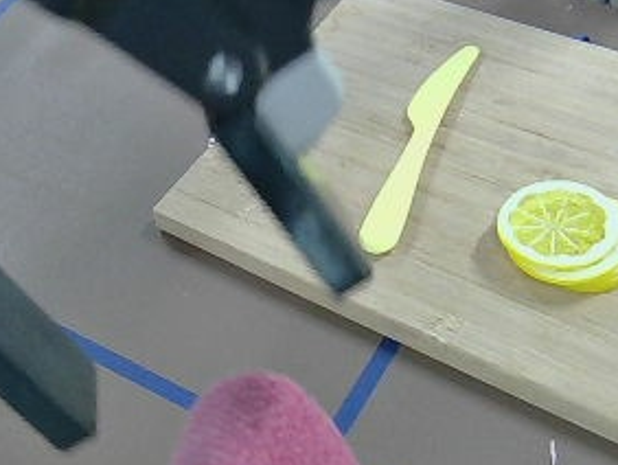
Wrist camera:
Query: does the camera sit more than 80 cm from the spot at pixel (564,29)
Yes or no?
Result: no
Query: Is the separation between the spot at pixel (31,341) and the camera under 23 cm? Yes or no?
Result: yes
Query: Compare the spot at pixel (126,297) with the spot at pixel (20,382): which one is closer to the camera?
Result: the spot at pixel (20,382)
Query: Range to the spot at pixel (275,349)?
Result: 49.7 cm
